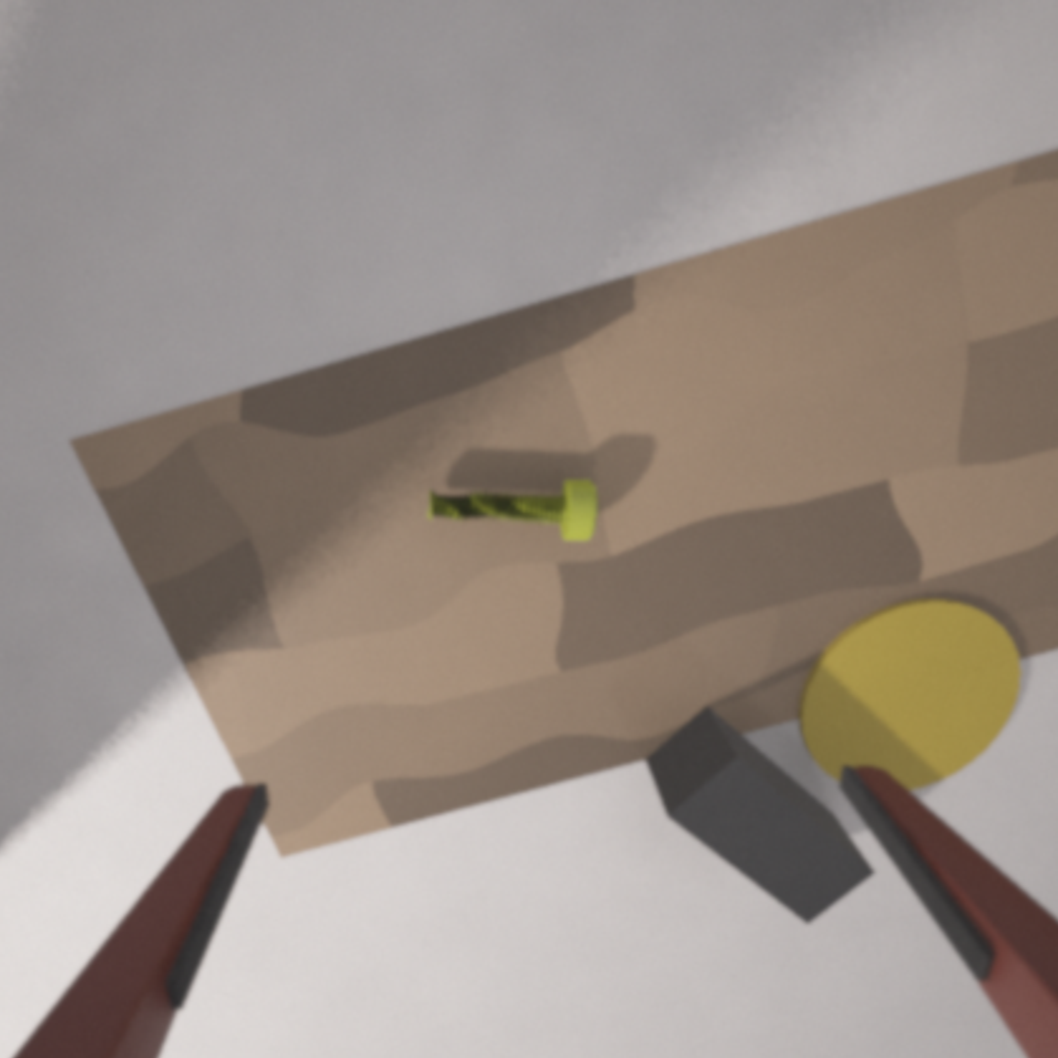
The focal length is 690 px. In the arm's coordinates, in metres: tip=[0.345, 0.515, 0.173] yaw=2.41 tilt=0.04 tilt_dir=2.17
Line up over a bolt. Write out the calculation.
Bolt: pixel (529, 506)
Spot straight below the gripper: (505, 517)
Error right in the picture ~ 0.009 m
Error up in the picture ~ 0.004 m
Picture right, in the arm's axes = (cos(yaw), sin(yaw)) = (cos(2.41), sin(2.41)) = (-0.744, 0.668)
Picture up, in the arm's axes = (-sin(yaw), cos(yaw)) = (-0.668, -0.744)
Move = error right * picture right + error up * picture up = 0.009 * (-0.744, 0.668) + 0.004 * (-0.668, -0.744) = (-0.009, 0.003) m
Target = tip + move = (0.345, 0.515) + (-0.009, 0.003) = (0.336, 0.518) m
Length of the move = sqrt((-0.009)**2 + 0.003**2) = 0.009 m
Lined up before the move (within 0.02 m)? 0.009 < 0.02, so yes
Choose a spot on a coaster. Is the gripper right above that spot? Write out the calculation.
Coaster: pixel (910, 693)
Spot straight below the gripper: (505, 517)
Error right in the picture ~ 0.179 m
Error up in the picture ~ -0.092 m
Picture right, in the arm's axes = (cos(yaw), sin(yaw)) = (cos(2.41), sin(2.41)) = (-0.744, 0.668)
Picture up, in the arm's axes = (-sin(yaw), cos(yaw)) = (-0.668, -0.744)
Move = error right * picture right + error up * picture up = 0.179 * (-0.744, 0.668) + (-0.092) * (-0.668, -0.744) = (-0.072, 0.188) m
Target = tip + move = (0.345, 0.515) + (-0.072, 0.188) = (0.273, 0.703) m
Length of the move = sqrt((-0.072)**2 + 0.188**2) = 0.201 m
Lined up (within 0.02 m)? 0.201 >= 0.02, so no
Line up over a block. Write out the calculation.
Block: pixel (756, 816)
Spot straight below the gripper: (505, 517)
Error right in the picture ~ 0.100 m
Error up in the picture ~ -0.125 m
Picture right, in the arm's axes = (cos(yaw), sin(yaw)) = (cos(2.41), sin(2.41)) = (-0.744, 0.668)
Picture up, in the arm's axes = (-sin(yaw), cos(yaw)) = (-0.668, -0.744)
Move = error right * picture right + error up * picture up = 0.100 * (-0.744, 0.668) + (-0.125) * (-0.668, -0.744) = (0.009, 0.160) m
Target = tip + move = (0.345, 0.515) + (0.009, 0.160) = (0.354, 0.675) m
Length of the move = sqrt(0.009**2 + 0.160**2) = 0.160 m
Lined up before the move (within 0.02 m)? 0.160 >= 0.02, so no
